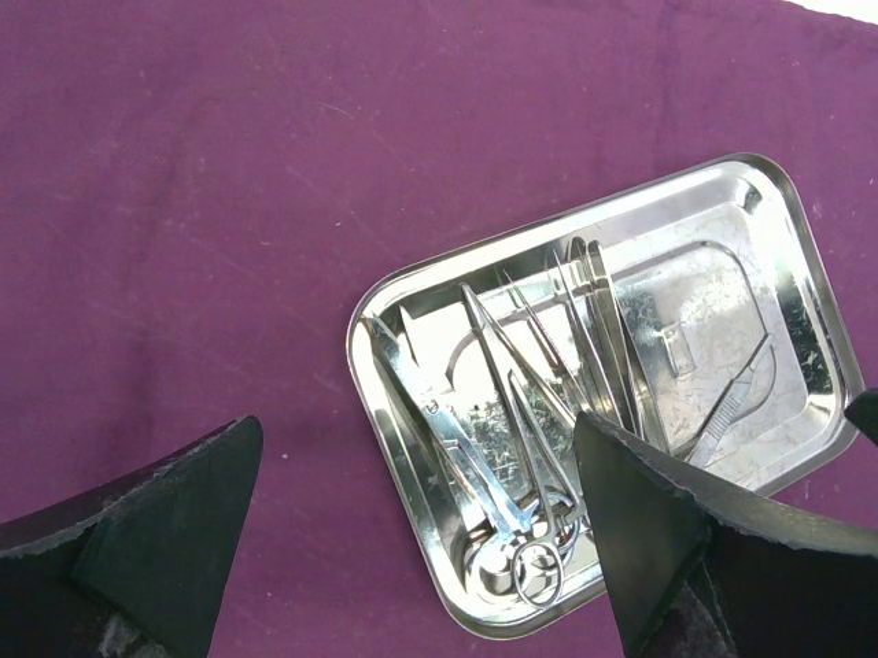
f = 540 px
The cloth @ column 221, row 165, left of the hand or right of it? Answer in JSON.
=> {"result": "left"}
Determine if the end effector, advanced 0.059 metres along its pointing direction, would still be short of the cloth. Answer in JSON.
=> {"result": true}
